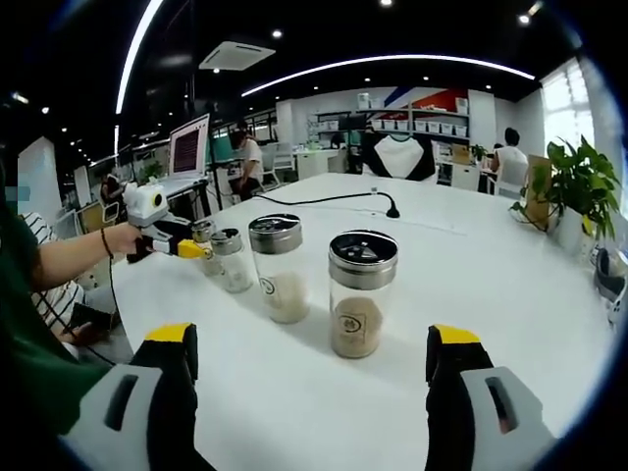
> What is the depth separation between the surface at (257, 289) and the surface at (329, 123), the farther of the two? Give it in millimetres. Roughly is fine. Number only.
4786
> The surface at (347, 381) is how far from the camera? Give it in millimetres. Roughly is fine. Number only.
157
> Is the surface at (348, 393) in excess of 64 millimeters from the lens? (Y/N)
Y
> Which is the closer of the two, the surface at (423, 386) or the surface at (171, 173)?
surface at (423, 386)
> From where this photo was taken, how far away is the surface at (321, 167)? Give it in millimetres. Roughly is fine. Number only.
3501
